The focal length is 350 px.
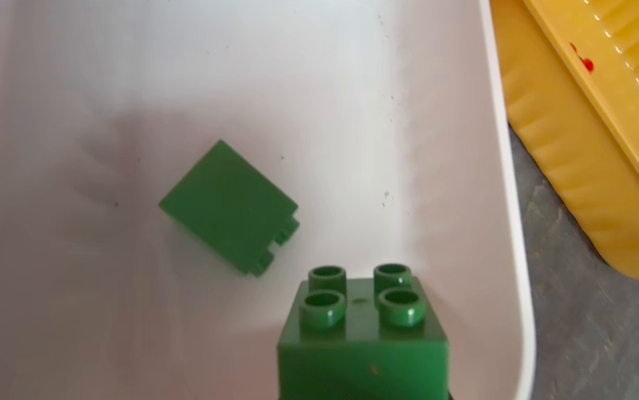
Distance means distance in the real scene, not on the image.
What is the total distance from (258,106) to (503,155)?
0.381ft

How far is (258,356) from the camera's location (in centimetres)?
15.7

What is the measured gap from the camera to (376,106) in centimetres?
19.7

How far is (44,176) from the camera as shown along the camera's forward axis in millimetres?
115

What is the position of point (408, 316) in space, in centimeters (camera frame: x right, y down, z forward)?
(1.8, 2.2, 7.0)

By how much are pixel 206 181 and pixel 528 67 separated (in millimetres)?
171

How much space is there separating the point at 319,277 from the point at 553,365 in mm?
191

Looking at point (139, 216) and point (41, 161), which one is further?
point (139, 216)

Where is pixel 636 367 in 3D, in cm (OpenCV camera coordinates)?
(21.0, 10.4, 20.8)

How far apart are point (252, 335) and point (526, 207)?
17.8 cm

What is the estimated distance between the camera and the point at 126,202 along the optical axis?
0.519 ft

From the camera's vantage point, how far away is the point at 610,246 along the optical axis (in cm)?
19.9

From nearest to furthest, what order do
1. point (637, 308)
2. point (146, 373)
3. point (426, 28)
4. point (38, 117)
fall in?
point (38, 117)
point (146, 373)
point (426, 28)
point (637, 308)

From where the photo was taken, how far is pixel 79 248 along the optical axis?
13.4cm

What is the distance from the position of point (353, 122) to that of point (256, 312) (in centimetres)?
10.2

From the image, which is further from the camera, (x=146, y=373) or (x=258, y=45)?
(x=258, y=45)

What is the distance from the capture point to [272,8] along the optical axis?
0.630 ft

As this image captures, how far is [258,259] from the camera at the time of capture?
134 mm

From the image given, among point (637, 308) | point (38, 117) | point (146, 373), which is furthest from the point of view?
point (637, 308)

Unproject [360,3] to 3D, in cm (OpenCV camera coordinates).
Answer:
(2.5, -10.7, 20.5)

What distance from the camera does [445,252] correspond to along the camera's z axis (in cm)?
15.9

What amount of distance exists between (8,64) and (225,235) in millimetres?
71

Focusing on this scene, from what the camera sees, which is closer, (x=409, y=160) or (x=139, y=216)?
(x=139, y=216)
